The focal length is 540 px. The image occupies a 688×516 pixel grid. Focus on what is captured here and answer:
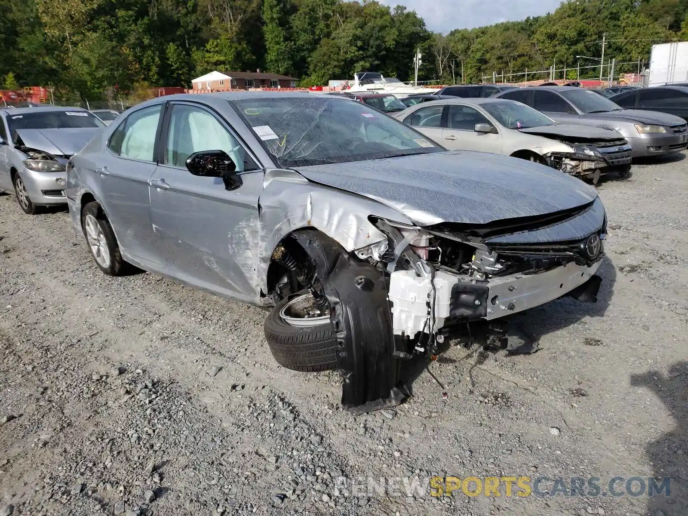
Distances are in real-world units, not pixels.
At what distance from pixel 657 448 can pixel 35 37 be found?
5641cm

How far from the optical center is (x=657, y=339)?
3664 mm

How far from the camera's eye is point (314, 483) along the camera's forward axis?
246 cm

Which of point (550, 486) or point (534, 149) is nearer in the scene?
point (550, 486)

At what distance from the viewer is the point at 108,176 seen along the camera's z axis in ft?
15.3

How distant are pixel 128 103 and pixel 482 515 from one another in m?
44.2

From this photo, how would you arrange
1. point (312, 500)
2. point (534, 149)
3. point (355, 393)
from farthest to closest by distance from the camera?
point (534, 149), point (355, 393), point (312, 500)

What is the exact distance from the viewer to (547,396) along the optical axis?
3.07 m

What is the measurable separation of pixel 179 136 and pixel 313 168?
1.31 meters

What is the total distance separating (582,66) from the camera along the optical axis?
68.2 meters

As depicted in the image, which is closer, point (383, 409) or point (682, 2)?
point (383, 409)

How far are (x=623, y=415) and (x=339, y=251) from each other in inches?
69.1

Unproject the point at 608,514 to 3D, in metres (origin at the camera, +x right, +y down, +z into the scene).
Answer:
(1.09, 1.05, 2.21)

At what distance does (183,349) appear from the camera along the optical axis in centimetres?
383

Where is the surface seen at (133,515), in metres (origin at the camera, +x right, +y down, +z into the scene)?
(-0.89, 1.10, 2.28)

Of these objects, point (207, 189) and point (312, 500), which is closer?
point (312, 500)

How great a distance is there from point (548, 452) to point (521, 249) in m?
1.00

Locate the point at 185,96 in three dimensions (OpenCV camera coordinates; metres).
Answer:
(-1.20, -1.22, 4.07)

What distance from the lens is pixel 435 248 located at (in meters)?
2.74

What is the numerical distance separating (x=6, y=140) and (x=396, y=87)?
24597mm

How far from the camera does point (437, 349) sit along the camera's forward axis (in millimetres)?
3311

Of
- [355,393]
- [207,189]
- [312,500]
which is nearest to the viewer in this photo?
[312,500]

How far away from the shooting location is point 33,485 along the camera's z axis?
248 centimetres
